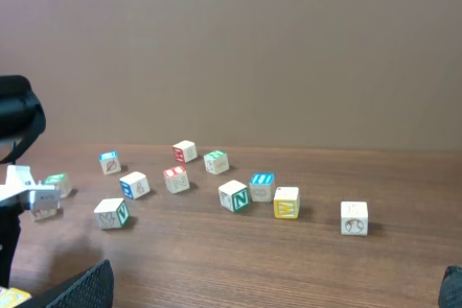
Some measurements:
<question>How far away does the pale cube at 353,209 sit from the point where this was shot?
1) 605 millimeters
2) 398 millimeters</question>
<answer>2)</answer>
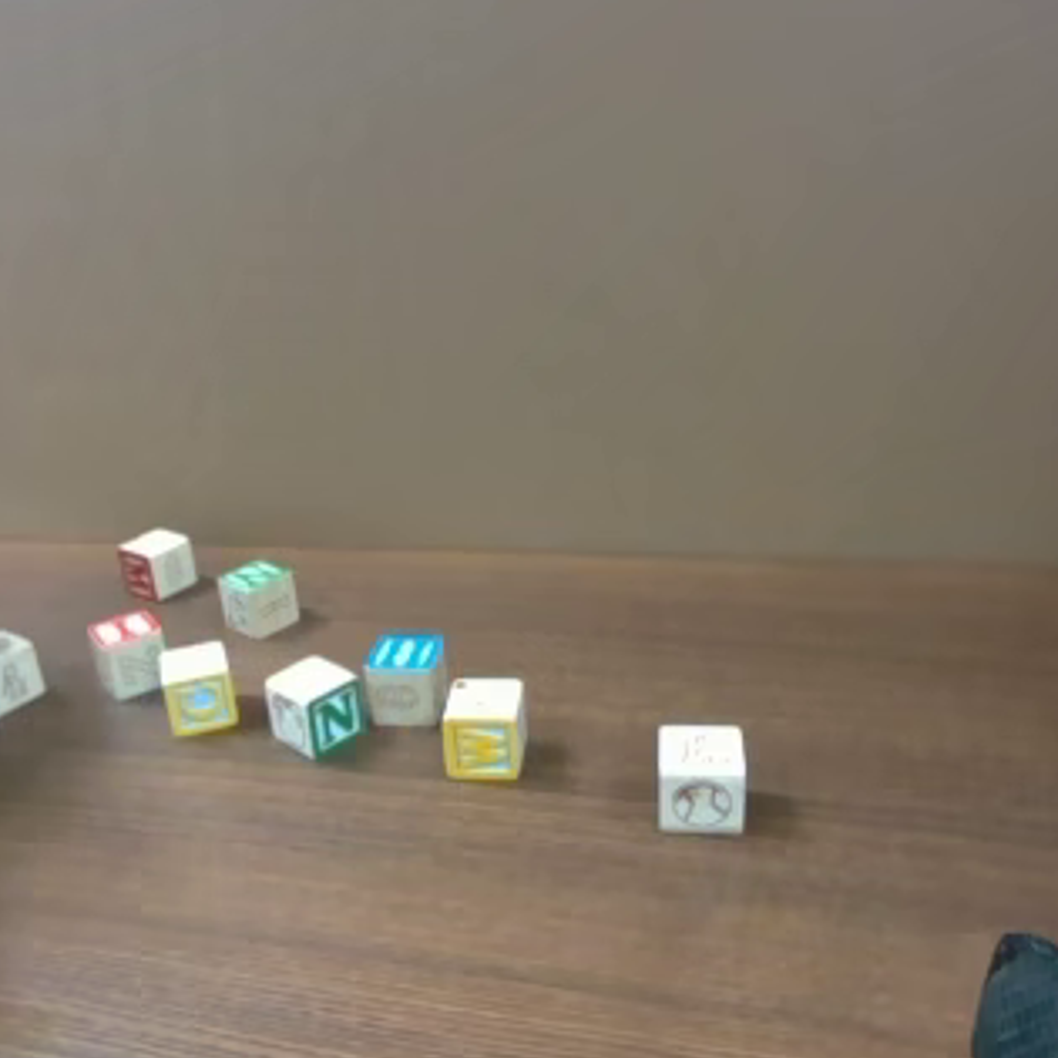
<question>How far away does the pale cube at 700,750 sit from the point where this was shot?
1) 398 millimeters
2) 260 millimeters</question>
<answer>1)</answer>
